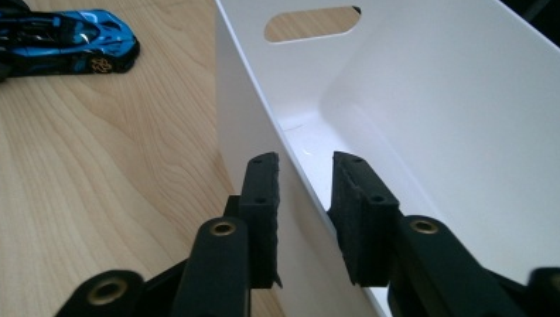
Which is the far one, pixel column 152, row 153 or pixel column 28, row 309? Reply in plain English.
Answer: Between pixel column 152, row 153 and pixel column 28, row 309, the object deeper in the scene is pixel column 152, row 153.
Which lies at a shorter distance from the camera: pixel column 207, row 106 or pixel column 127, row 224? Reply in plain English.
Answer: Comparing how far pixel column 207, row 106 and pixel column 127, row 224 are from the camera, the nearer is pixel column 127, row 224.
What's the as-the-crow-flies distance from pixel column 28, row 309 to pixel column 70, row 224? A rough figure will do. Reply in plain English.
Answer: The actual distance between pixel column 28, row 309 and pixel column 70, row 224 is close to 6 centimeters.
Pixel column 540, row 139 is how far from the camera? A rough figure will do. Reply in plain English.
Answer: Along the camera's viewing axis, pixel column 540, row 139 is 20 centimeters out.
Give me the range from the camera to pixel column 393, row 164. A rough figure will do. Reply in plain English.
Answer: The distance from the camera to pixel column 393, row 164 comes out to 29 centimeters.
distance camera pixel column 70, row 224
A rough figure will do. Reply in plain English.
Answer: From where the picture was taken, pixel column 70, row 224 is about 22 centimeters away.
